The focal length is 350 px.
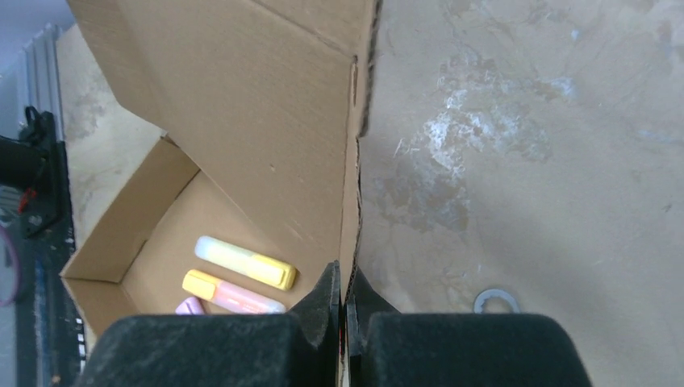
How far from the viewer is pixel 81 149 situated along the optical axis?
504 mm

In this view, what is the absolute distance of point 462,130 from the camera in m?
0.299

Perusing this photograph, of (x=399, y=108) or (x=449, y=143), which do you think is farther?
(x=399, y=108)

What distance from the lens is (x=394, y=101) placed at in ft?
1.084

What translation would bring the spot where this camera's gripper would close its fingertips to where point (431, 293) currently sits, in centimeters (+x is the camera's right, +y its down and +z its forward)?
(6.8, 4.9, 12.9)

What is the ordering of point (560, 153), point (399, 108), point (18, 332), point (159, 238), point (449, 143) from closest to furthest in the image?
point (560, 153), point (449, 143), point (399, 108), point (159, 238), point (18, 332)

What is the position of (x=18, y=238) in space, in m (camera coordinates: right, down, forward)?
(-0.472, 0.057, 0.494)

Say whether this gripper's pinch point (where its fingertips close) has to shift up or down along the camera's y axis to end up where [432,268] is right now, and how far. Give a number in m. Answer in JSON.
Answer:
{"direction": "down", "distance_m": 0.030}

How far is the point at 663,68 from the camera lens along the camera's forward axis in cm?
25.4

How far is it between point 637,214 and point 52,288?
62.7 centimetres

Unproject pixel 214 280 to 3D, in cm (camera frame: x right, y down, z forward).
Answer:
(-12.6, 7.8, 32.9)

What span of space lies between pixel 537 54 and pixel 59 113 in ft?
2.187

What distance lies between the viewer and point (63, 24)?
0.623 metres

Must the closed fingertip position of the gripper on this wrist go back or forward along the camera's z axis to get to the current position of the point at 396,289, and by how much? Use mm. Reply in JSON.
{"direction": "forward", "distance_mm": 140}

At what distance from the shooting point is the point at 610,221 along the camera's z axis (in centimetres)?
24.4

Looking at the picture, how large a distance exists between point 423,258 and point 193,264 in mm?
233

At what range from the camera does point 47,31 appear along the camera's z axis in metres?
0.621

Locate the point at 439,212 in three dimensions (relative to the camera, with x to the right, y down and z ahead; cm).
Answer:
(7.5, 1.2, 29.0)

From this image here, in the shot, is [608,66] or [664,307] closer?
[664,307]

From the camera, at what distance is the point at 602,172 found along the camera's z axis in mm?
253

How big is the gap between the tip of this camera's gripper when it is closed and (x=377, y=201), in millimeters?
168

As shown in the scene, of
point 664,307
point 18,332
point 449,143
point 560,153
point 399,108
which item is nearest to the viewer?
point 664,307

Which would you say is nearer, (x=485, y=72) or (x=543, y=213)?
(x=543, y=213)

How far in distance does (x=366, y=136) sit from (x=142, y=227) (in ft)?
0.851

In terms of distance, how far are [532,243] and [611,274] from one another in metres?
0.052

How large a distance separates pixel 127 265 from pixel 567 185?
1.427 feet

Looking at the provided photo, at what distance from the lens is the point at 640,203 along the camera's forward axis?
24.0 cm
